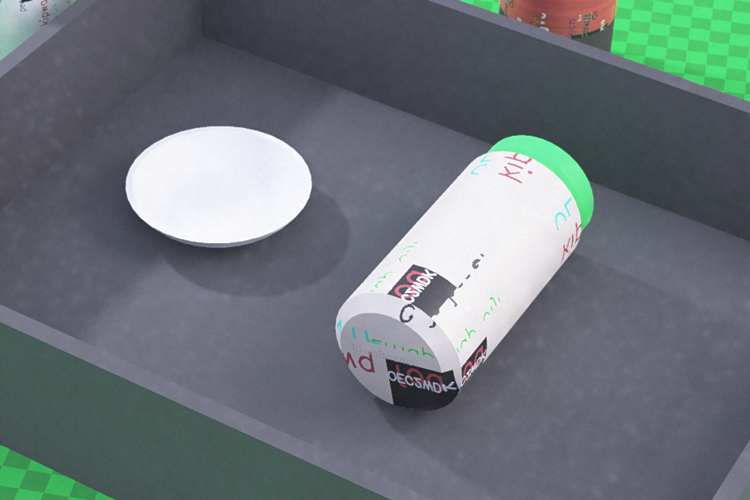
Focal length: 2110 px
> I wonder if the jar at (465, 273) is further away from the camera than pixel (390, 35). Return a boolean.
false
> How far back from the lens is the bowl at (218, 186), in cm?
~101.7 centimeters
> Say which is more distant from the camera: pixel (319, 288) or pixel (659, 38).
pixel (659, 38)
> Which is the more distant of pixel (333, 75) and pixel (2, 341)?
pixel (333, 75)
